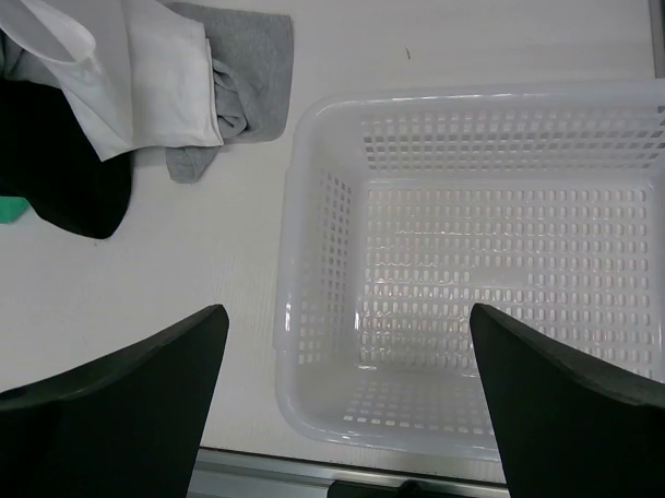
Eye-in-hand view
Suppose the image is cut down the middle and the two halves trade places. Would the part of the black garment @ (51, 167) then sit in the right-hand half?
yes

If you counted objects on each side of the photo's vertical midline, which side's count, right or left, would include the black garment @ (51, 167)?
left

